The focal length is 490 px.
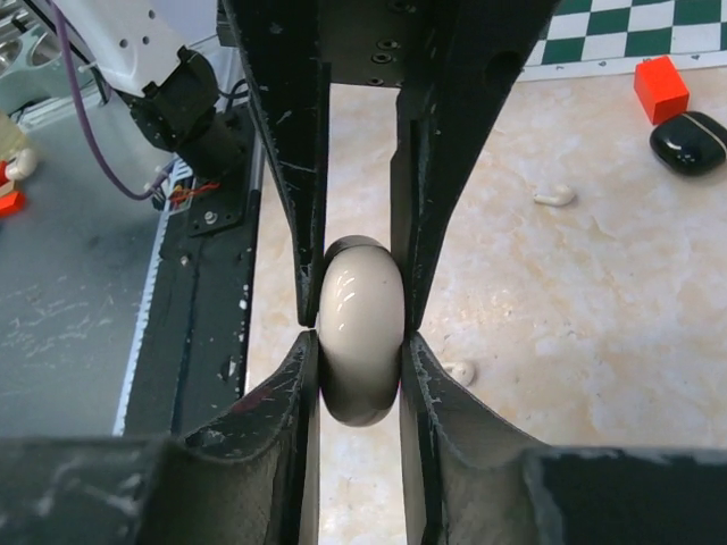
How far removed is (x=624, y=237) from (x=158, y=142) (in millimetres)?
438

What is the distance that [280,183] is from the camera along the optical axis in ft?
0.379

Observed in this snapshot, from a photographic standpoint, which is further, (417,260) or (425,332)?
(425,332)

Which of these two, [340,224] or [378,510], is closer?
[378,510]

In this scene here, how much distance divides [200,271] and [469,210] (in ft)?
0.912

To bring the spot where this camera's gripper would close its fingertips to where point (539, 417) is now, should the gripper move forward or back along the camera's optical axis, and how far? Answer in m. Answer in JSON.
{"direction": "forward", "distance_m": 0.170}

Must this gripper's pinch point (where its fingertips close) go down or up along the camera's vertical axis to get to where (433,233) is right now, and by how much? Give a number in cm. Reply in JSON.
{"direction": "up", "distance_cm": 3.2}

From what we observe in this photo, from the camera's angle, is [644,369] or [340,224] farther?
[340,224]

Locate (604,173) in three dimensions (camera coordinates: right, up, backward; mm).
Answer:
(196, 81, -391)

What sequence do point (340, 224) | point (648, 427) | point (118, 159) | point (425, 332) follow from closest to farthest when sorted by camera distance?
1. point (648, 427)
2. point (425, 332)
3. point (340, 224)
4. point (118, 159)

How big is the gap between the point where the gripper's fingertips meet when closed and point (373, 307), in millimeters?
29

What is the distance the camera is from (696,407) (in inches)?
11.26

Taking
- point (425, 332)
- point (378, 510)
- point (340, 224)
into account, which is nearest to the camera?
point (378, 510)

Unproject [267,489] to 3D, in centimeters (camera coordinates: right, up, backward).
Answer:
(-1.2, -2.7, -6.1)

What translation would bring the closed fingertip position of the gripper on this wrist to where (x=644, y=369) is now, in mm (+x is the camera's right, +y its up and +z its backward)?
(180, -41, -159)

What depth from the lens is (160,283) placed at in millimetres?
518

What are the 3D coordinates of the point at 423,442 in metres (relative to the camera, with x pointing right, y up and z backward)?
(0.011, -0.031, -0.089)

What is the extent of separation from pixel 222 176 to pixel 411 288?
47.4 centimetres

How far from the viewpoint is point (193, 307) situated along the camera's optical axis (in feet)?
1.602

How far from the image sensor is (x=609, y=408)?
0.305 m

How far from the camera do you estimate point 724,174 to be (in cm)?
35.3

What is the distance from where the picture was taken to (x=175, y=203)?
1.906ft

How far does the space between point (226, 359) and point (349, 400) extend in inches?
13.33

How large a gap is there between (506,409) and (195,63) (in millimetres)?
413

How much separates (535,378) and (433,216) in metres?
0.246

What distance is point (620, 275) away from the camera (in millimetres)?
344

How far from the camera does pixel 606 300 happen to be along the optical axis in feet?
1.114
